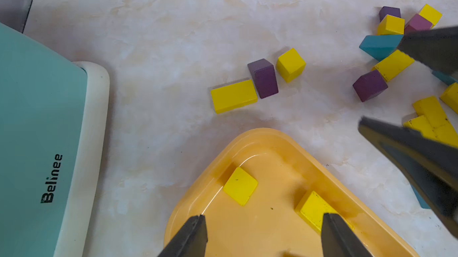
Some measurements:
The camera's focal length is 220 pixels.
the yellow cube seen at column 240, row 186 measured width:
3.0 centimeters
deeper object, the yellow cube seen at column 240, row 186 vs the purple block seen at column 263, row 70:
The purple block
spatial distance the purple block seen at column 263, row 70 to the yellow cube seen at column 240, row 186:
14.5 centimeters
